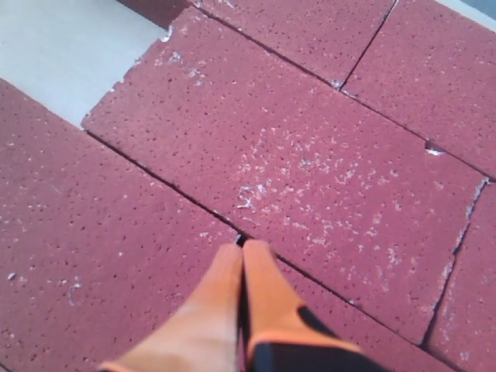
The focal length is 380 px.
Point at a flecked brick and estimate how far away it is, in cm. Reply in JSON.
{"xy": [326, 181], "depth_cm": 24.0}
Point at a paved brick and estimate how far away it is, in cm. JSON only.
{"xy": [426, 73], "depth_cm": 27.4}
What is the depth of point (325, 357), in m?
0.06
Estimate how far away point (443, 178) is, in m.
0.25
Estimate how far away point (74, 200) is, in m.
0.22
